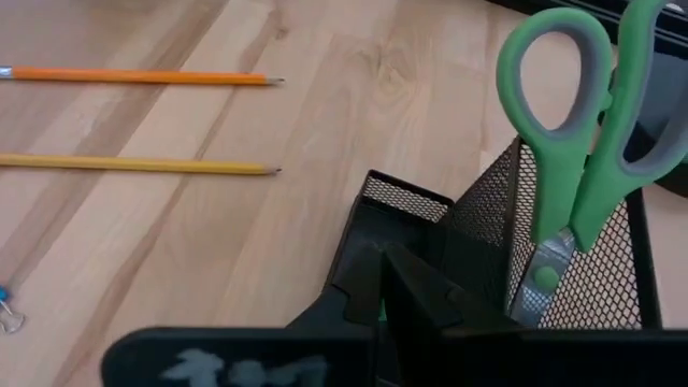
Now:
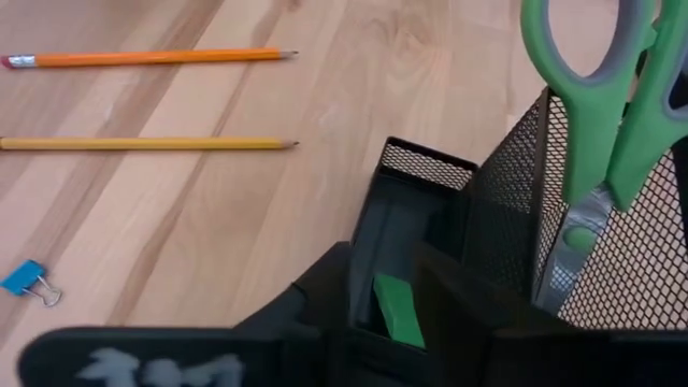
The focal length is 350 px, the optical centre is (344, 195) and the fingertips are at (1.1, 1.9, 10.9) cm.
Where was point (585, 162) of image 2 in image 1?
[551, 207]
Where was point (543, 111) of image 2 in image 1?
[514, 157]
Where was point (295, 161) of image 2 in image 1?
[277, 187]
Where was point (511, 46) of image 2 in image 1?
[486, 87]
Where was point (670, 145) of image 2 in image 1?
[624, 195]
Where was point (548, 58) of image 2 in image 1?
[519, 111]
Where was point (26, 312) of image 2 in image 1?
out of view
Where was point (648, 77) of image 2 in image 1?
[606, 135]
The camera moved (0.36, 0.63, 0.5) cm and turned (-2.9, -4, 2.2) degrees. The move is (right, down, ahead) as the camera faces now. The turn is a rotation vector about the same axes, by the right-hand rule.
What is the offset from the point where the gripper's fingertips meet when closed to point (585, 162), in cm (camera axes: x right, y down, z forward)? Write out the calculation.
Same point in image 1: (551, 207)
Lens distortion: small
With the camera's turn undone = (551, 207) rotated by (2.9, 4, -2.2) degrees = (585, 181)
Parallax in y = 181 - 162 = 19 px
Pixels from centre = 181 - 195 = -14 px
Depth = (focal length * move down - pixels from centre * move ahead) / parallax = (350 * 0.63 - (-14) * 0.5) / 19 = (220.5 - (-7)) / 19 = 227.5 / 19 = 12.0 cm
Right of the camera = (x - centre x) * depth / focal length = (585 - 344) * 12.0 / 350 = 8.3 cm
Down from the camera = (y - centre y) * depth / focal length = (162 - 195) * 12.0 / 350 = -1.1 cm
Offset = (right, down, depth) - fingertips = (8.3, -1.1, 12.0) - (1.1, 1.9, 10.9) = (7.2, -3.0, 1.1) cm
Between the fingers? no
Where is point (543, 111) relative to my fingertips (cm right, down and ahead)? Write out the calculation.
Same point in image 1: (514, 157)
Lens distortion: small
With the camera's turn undone = (514, 157) rotated by (2.9, 4, -2.2) degrees = (545, 130)
Parallax in y = 130 - 111 = 19 px
Pixels from centre = 130 - 195 = -65 px
Depth = (focal length * move down - pixels from centre * move ahead) / parallax = (350 * 0.63 - (-65) * 0.5) / 19 = (220.5 - (-32.5)) / 19 = 253 / 19 = 13.3 cm
Right of the camera = (x - centre x) * depth / focal length = (543 - 344) * 13.3 / 350 = 7.6 cm
Down from the camera = (y - centre y) * depth / focal length = (111 - 195) * 13.3 / 350 = -3.2 cm
Offset = (right, down, depth) - fingertips = (7.6, -3.2, 13.3) - (1.1, 1.9, 10.9) = (6.5, -5.1, 2.4) cm
Between the fingers? no
